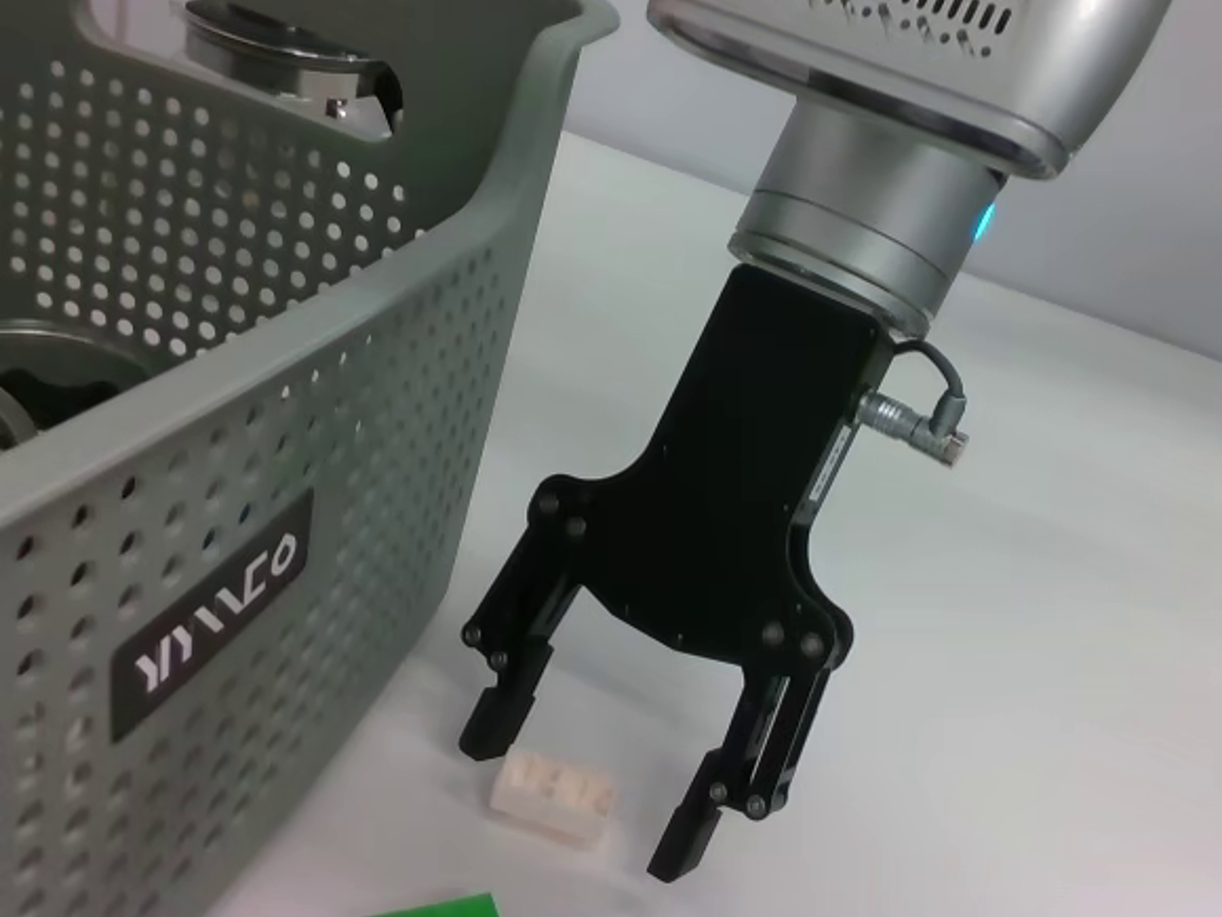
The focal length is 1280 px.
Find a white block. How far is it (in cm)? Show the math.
Location: (548, 795)
Edge pixels: (496, 776), (606, 817)
Apparent size = sqrt((606 - 496)^2 + (817 - 776)^2) = 117 px
Physical size ≈ 3.2 cm
Distance = focal length * physical size / apparent size = 1280 * 3.2 / 117 = 35.0 cm
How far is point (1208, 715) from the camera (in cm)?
46.7
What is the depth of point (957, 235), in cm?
29.0
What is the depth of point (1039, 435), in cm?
64.2
